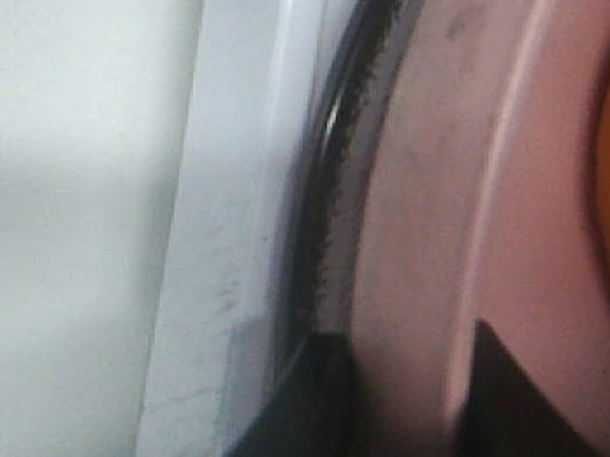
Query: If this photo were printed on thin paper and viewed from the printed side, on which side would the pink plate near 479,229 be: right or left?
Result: right
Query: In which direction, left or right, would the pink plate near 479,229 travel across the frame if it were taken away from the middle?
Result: right
